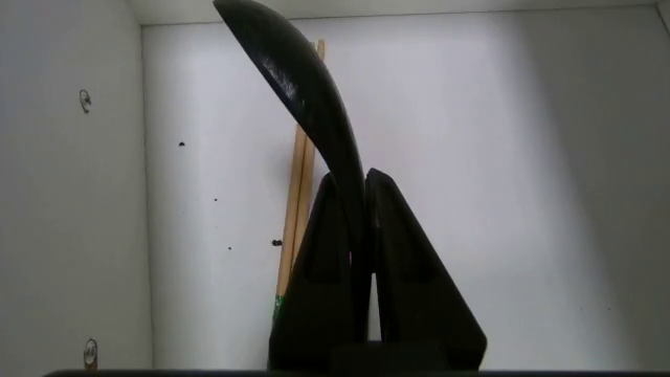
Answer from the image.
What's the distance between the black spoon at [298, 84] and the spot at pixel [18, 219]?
0.093 metres.
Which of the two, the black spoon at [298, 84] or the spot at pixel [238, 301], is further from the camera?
The spot at pixel [238, 301].
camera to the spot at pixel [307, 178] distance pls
0.207 metres.
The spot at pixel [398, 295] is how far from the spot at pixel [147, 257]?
0.165 metres.
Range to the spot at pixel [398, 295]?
0.075 metres.
